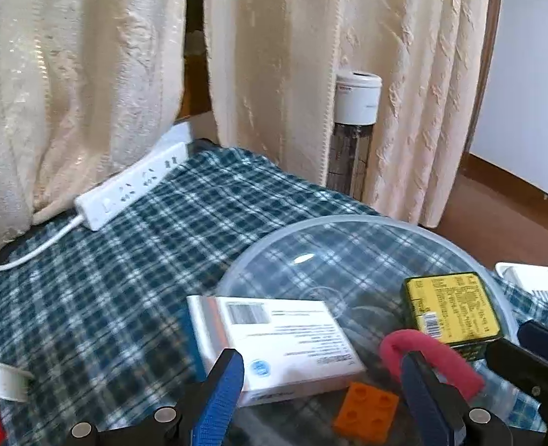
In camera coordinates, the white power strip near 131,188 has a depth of 0.383 m.
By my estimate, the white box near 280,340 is 0.171 m from the camera.
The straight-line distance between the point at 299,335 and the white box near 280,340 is 0.016 m.
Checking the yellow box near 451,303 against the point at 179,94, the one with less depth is the yellow box near 451,303.
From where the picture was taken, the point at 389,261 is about 0.274 m away.
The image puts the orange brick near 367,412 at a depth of 0.144 m.
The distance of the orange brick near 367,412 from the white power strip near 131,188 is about 0.378 m.
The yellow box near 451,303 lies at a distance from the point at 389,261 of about 0.093 m.
